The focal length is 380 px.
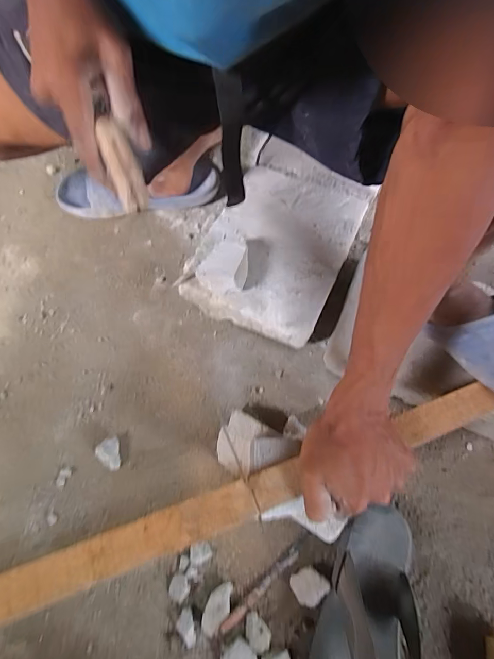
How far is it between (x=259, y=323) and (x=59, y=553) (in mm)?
335

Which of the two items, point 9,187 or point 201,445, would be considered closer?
point 201,445

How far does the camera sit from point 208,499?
0.350 m

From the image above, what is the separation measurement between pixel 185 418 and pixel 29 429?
0.725ft

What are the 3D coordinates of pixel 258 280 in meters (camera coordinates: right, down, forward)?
(0.017, -0.070, 0.544)

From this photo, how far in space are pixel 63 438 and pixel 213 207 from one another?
0.446 m

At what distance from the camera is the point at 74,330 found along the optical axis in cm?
60.0

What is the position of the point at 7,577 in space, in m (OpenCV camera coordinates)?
(-0.196, 0.202, 0.311)

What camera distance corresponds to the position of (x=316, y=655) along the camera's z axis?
453 mm

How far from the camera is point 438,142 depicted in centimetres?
23.7

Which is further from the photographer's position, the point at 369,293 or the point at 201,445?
the point at 201,445

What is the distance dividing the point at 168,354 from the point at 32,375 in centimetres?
20.3

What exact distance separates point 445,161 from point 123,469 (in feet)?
1.658

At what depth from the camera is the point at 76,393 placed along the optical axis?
561 mm

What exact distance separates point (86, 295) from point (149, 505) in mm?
337

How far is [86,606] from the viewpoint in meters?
0.467

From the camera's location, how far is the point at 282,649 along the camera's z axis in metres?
0.460

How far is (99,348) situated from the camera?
590mm

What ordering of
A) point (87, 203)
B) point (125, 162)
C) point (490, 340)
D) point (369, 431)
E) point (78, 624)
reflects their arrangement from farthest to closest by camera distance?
1. point (87, 203)
2. point (78, 624)
3. point (490, 340)
4. point (369, 431)
5. point (125, 162)

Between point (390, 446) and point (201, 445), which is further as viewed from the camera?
point (201, 445)

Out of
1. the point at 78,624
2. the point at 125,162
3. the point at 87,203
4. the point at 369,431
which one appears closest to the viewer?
the point at 125,162

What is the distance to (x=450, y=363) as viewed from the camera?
496mm

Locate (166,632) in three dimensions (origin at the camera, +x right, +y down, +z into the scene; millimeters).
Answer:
(-98, 368, 464)
